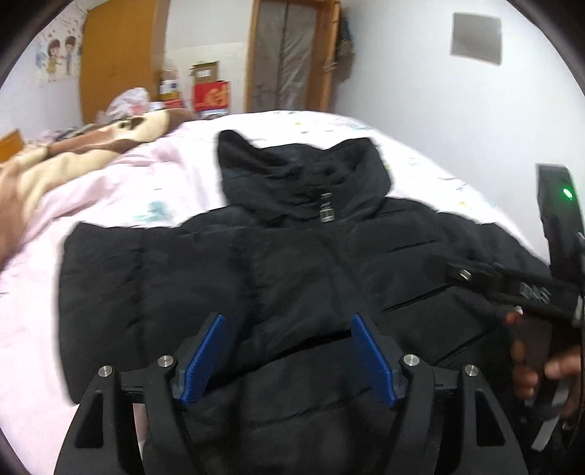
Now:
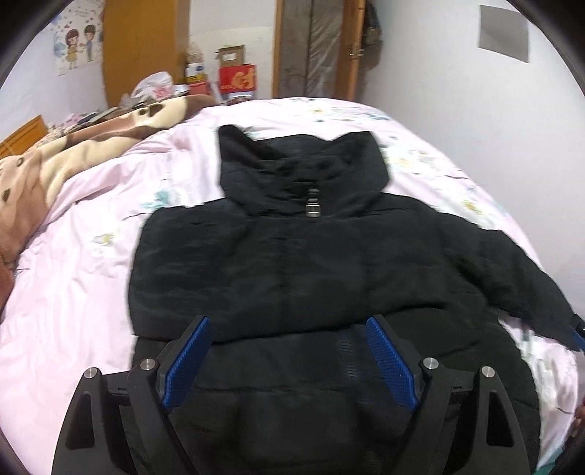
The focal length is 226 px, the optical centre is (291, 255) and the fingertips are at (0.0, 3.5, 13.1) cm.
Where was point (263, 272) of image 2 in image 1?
[284, 276]
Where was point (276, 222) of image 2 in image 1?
[293, 227]
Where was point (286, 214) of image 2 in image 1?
[302, 219]
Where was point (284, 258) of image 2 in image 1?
[307, 261]
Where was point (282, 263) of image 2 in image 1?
[305, 266]
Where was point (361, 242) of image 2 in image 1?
[382, 242]
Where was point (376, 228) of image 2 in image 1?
[389, 228]
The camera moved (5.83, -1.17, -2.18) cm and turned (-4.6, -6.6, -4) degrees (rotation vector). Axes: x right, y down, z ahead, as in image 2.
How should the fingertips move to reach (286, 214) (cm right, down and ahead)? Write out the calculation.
In image 1: (302, 219)
Lens distortion: small
With the camera's turn undone = (302, 219) rotated by (4.6, 6.6, 4) degrees = (332, 201)
Parallax in x = 332 - 286 = 46 px
Pixels from centre = 332 - 291 = 41 px
Depth = (focal length * move right - pixels from centre * move ahead) / parallax = (226 * 5.83 - 41 * (-2.18)) / 46 = (1317.58 - (-89.38)) / 46 = 1406.96 / 46 = 30.6 cm
Right of the camera ≈ -0.6 cm
Down from the camera ≈ -5.7 cm
Offset = (right, down, depth) - fingertips = (-0.6, -5.7, 30.6) - (0.0, 3.5, 13.1) = (-0.6, -9.2, 17.5) cm
Would the fingertips close on that exact spot? no
